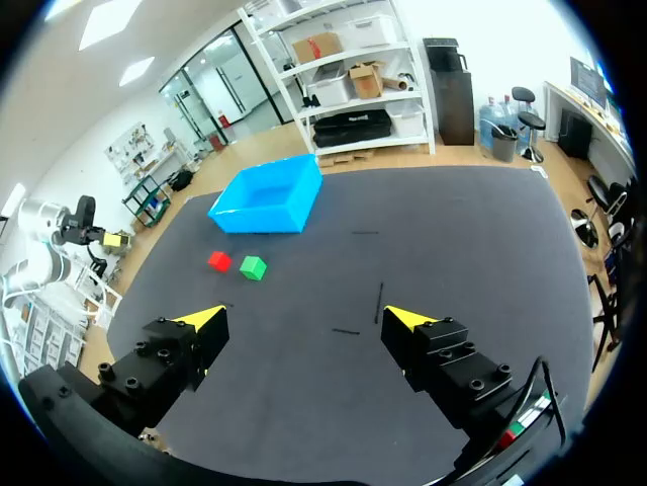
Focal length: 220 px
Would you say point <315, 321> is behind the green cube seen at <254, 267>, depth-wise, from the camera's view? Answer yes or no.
No.

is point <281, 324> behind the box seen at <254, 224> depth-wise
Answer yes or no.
No.

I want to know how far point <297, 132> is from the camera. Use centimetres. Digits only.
286.8

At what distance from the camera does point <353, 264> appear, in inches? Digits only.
12.4

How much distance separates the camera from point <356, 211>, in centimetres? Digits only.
38.5

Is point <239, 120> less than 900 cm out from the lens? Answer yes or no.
Yes.

